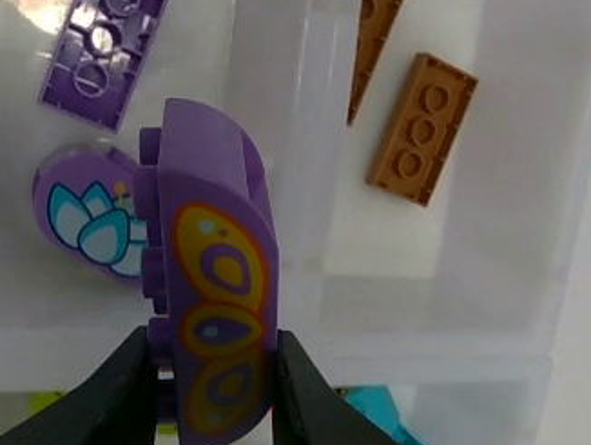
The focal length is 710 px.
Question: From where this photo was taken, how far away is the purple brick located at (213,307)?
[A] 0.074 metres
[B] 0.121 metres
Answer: [B]

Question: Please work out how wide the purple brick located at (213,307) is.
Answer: 0.023 metres.

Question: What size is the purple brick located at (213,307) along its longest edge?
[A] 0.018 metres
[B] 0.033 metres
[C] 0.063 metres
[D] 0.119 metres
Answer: [C]

